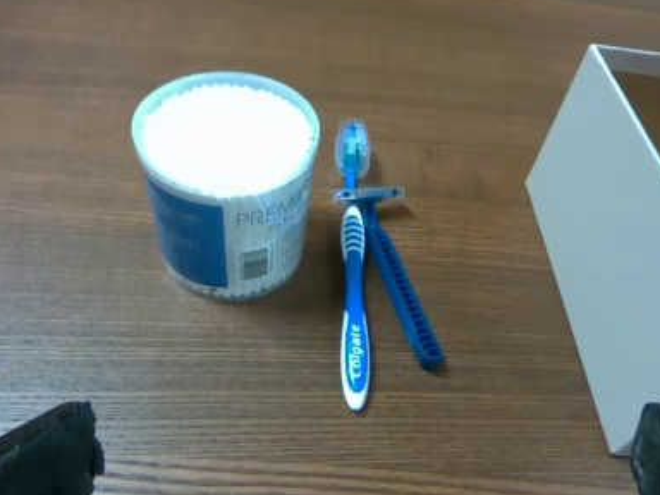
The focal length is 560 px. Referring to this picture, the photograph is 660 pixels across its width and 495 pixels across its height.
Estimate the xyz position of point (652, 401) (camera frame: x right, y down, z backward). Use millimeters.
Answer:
(131, 63, -219)

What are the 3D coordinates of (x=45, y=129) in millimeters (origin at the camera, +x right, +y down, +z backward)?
(-175, -73, -354)

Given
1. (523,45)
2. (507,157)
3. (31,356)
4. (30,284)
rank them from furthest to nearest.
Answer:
(523,45), (507,157), (30,284), (31,356)

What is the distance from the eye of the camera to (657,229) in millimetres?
223

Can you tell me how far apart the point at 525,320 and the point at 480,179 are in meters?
0.110

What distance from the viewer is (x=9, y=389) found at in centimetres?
24.4

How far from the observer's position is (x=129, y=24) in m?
0.445

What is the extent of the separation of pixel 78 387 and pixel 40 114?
0.200m

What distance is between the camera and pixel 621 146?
0.829 feet

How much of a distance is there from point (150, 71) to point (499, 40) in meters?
0.303

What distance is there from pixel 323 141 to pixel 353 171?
43mm

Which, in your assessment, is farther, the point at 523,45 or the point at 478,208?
the point at 523,45

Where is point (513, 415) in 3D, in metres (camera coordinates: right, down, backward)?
(0.085, 0.078, -0.255)

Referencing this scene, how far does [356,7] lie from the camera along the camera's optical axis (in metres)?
0.505

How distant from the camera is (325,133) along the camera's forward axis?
380mm

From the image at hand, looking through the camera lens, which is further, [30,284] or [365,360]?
[30,284]

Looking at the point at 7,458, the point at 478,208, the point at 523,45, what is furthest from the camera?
the point at 523,45

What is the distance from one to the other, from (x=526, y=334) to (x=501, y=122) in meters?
0.187

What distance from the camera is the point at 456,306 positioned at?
29.3cm

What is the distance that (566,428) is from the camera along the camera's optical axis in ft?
0.830

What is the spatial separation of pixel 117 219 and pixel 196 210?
0.101 meters

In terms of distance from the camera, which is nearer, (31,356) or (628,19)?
(31,356)

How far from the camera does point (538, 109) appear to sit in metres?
0.427
